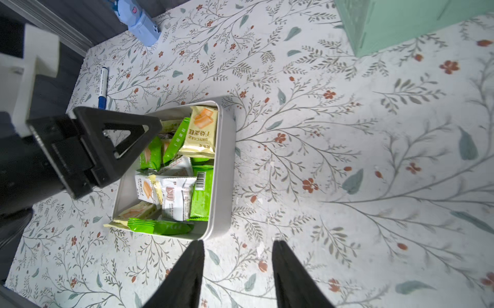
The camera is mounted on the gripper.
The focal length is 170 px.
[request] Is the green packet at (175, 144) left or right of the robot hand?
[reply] left
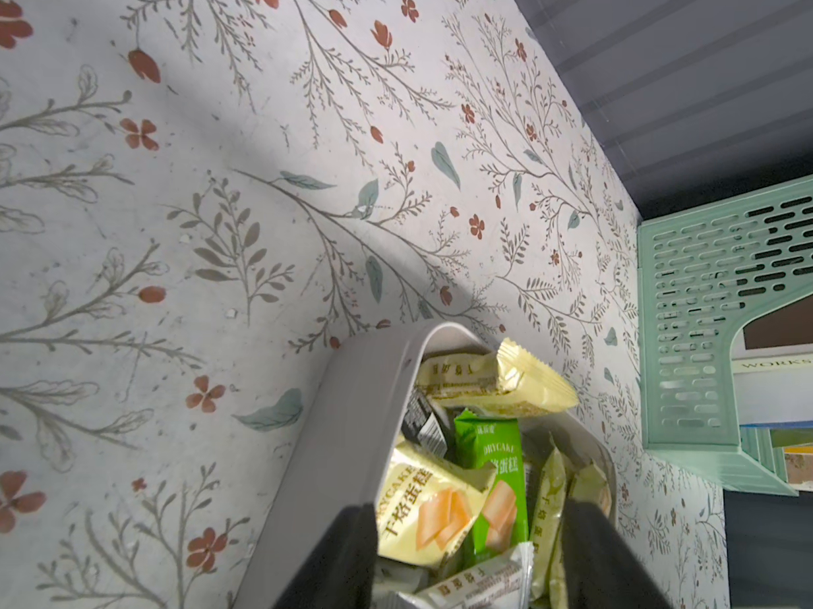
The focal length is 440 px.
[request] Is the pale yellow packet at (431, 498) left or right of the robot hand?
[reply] left
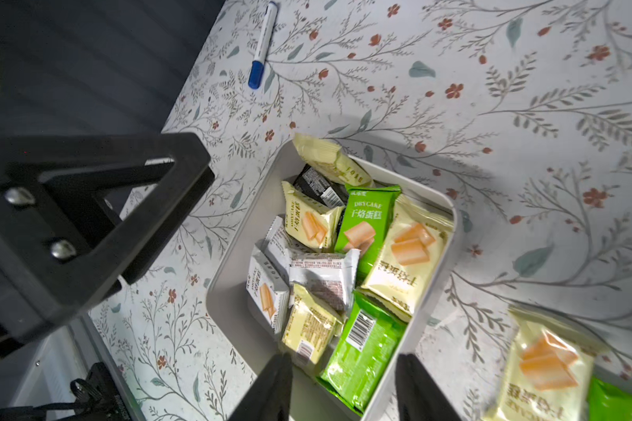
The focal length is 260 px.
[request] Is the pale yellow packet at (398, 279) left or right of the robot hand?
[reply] right
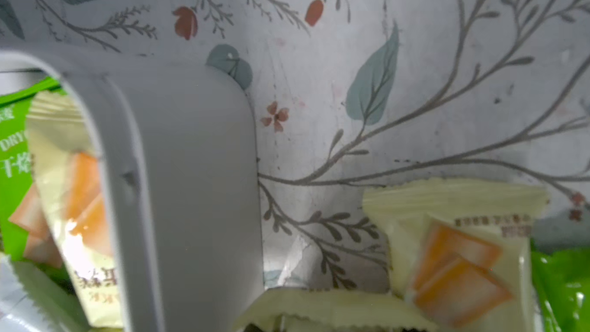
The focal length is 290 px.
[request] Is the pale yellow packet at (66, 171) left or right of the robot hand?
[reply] left
